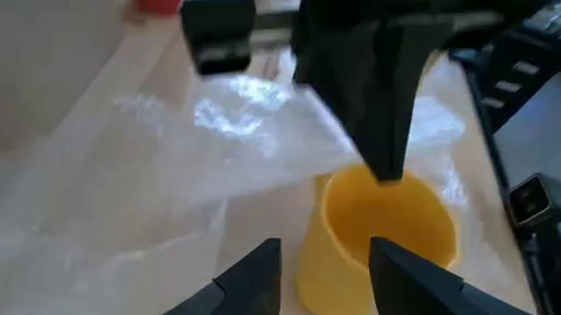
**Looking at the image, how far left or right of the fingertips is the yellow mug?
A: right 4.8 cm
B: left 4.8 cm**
A: right 4.8 cm

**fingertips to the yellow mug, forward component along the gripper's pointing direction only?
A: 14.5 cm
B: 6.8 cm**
A: 14.5 cm

